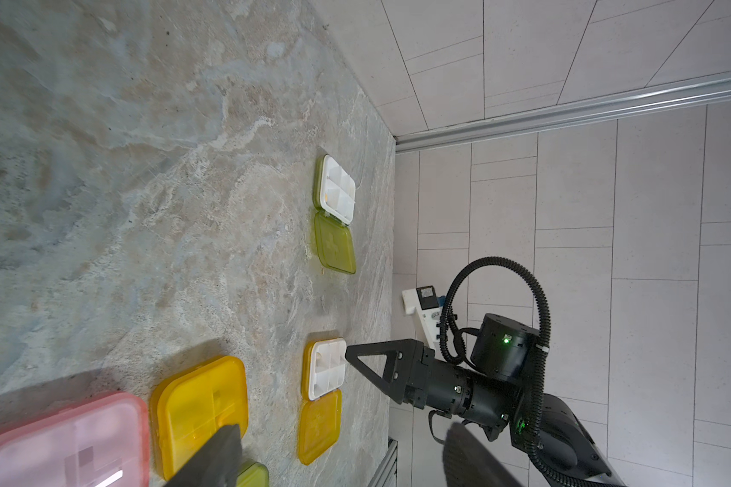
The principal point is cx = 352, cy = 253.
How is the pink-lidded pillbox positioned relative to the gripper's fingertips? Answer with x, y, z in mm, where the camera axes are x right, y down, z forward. (-143, 44, 55)
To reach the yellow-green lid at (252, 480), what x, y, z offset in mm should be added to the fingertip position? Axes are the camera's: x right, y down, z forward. (-79, 125, 160)
